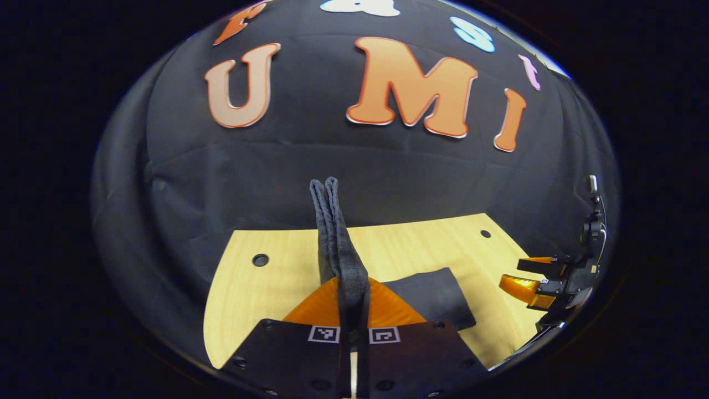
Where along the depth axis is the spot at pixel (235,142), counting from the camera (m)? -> 0.275 m
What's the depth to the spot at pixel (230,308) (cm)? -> 21.6 cm
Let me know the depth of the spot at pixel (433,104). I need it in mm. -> 298 mm
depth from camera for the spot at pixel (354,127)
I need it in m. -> 0.312 m
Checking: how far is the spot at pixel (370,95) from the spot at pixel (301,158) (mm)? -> 195 mm
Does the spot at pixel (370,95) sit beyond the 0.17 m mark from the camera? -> yep
